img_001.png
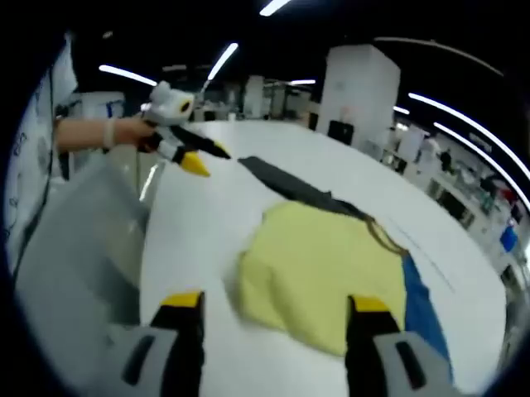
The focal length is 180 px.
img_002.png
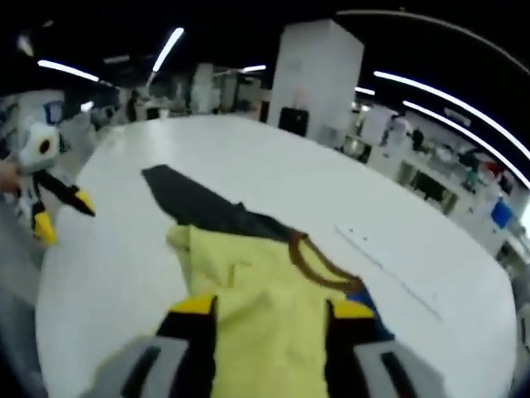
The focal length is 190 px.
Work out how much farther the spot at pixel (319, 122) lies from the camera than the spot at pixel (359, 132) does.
506 millimeters

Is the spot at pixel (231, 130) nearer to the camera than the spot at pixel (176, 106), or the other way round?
the spot at pixel (231, 130)

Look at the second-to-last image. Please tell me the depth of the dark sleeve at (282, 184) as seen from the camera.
462 millimeters

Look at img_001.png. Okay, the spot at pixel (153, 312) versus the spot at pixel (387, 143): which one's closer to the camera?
the spot at pixel (153, 312)

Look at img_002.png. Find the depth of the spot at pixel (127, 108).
3660 millimeters

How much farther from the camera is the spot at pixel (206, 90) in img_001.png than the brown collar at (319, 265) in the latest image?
3855 millimeters

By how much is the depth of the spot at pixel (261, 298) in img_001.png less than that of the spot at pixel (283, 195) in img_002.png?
281 millimeters

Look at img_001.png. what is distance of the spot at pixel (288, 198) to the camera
418 millimeters

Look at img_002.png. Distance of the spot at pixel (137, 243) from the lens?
251 millimeters

